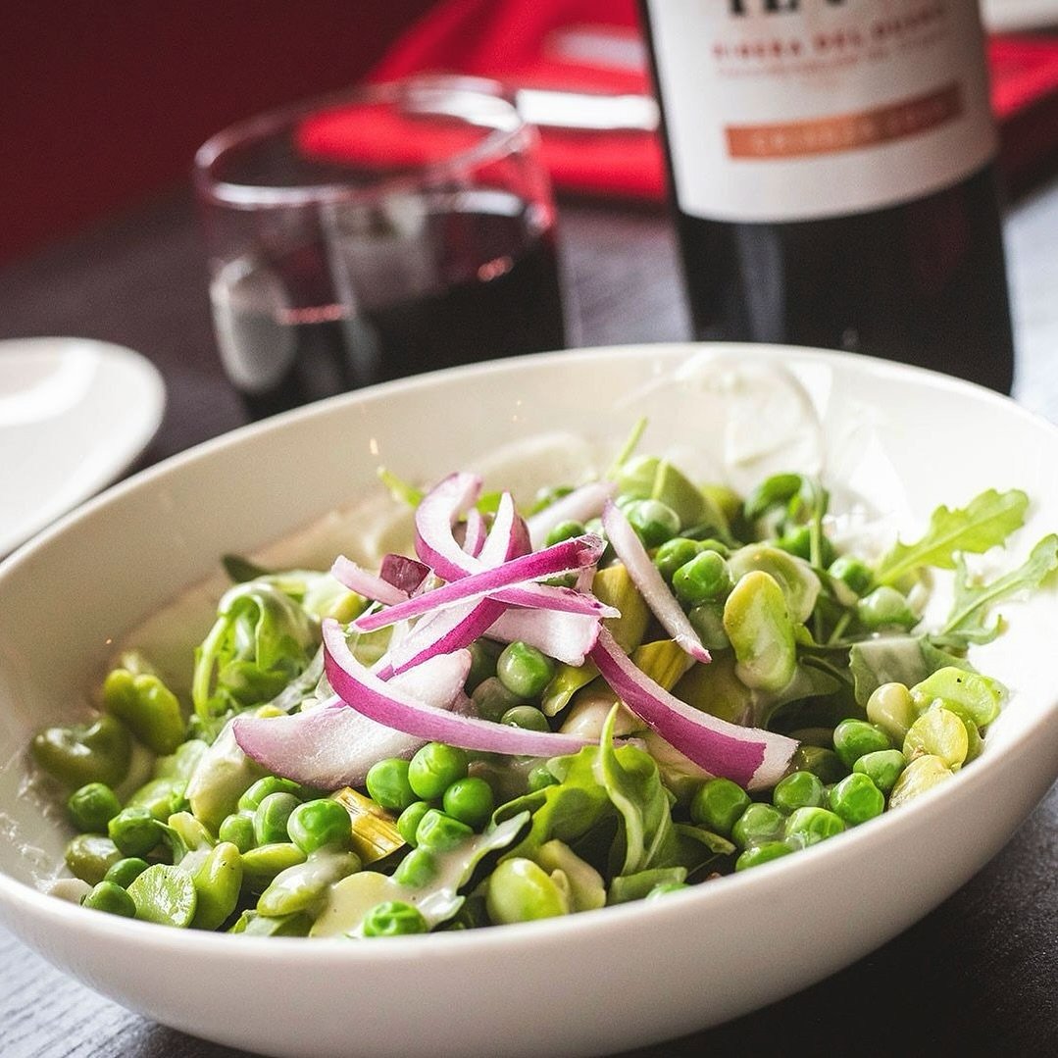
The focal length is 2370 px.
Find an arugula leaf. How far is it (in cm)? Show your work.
Pixel: (636, 799)
Edges: (611, 710), (655, 862)
Size in the image = √((655 − 611)² + (862 − 710)²) = 158 px
Physical size ≈ 2.3 cm
Distance from the camera = focal length × physical size ÷ size in the image = 2370 × 2.3 ÷ 158 = 34.5 cm
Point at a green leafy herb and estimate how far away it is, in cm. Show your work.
Pixel: (956, 534)
Edges: (875, 576), (1028, 498)
Size in the image = √((1028 − 875)² + (576 − 498)²) = 172 px
Physical size ≈ 2.9 cm
Distance from the camera = focal length × physical size ÷ size in the image = 2370 × 2.9 ÷ 172 = 40.0 cm
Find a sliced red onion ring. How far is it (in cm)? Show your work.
Pixel: (427, 715)
Edges: (325, 669), (575, 751)
Size in the image = √((575 − 325)² + (751 − 669)²) = 263 px
Physical size ≈ 4.0 cm
Distance from the camera = focal length × physical size ÷ size in the image = 2370 × 4.0 ÷ 263 = 36.0 cm
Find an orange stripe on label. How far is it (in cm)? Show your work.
Pixel: (847, 128)
Edges: (729, 149), (962, 107)
Size in the image = √((962 − 729)² + (149 − 107)²) = 237 px
Physical size ≈ 4.8 cm
Distance from the camera = focal length × physical size ÷ size in the image = 2370 × 4.8 ÷ 237 = 48.0 cm
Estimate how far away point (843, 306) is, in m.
0.509
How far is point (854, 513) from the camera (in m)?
0.439
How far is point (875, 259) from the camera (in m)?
0.503
